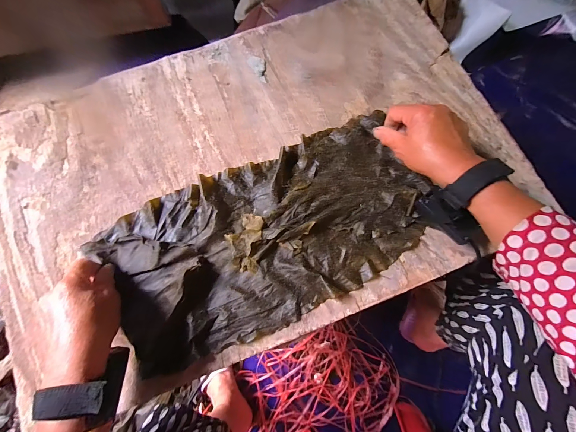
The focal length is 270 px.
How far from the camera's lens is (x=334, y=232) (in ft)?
1.144

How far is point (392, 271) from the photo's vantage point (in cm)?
33.8

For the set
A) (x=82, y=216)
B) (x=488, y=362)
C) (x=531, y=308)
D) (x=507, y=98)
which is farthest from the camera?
(x=507, y=98)

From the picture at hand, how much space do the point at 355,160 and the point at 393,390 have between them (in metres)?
0.593

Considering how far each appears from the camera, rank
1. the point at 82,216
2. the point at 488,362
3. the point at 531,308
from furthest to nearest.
the point at 82,216
the point at 488,362
the point at 531,308

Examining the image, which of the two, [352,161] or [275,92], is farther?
[275,92]

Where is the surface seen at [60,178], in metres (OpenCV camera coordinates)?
(-0.322, -0.053, 0.381)

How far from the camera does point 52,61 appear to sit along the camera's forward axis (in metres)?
1.034

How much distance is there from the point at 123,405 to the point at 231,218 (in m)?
0.250

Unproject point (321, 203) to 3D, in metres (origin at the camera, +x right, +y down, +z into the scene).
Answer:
(0.044, -0.016, 0.354)

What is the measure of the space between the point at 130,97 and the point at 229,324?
36.3cm

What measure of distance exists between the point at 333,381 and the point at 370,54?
29.71 inches

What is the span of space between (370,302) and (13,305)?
1.473ft

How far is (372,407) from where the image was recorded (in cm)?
64.5

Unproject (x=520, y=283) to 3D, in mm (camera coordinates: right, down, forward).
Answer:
(217, 63, 252)

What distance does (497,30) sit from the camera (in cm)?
73.6

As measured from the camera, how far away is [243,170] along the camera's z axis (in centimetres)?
37.3

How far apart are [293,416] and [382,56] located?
773mm

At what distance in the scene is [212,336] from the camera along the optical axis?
0.324 metres

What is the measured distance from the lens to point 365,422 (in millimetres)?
651

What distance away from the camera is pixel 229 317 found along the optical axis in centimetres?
32.7

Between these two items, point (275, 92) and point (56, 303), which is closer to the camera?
point (56, 303)

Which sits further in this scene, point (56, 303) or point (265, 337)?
point (265, 337)
